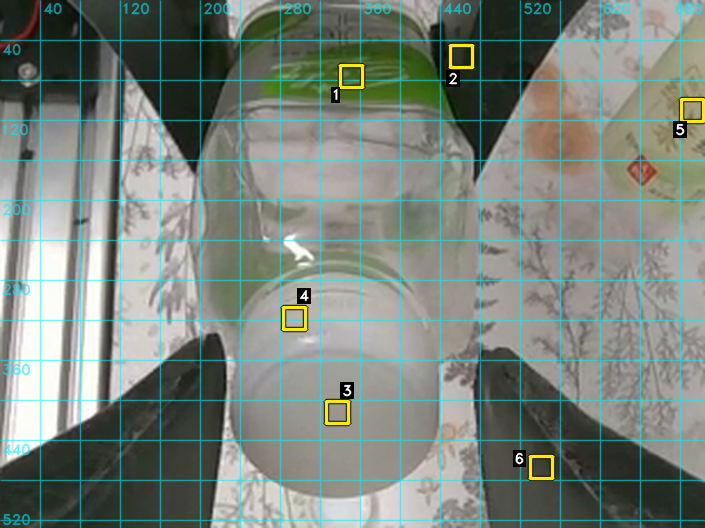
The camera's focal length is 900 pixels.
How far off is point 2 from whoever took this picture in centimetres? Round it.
The distance between the lens and point 2 is 20 centimetres.
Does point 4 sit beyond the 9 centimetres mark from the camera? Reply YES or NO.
YES.
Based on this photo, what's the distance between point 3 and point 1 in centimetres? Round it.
Going straight from point 3 to point 1 covers 8 centimetres.
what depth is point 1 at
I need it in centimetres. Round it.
The camera is separated from point 1 by 19 centimetres.
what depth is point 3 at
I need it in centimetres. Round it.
The distance between the lens and point 3 is 13 centimetres.
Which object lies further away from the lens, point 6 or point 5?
In this photo, of point 6 and point 5, the more distant one is point 5.
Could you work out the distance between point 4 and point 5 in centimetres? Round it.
Going straight from point 4 to point 5 covers 30 centimetres.
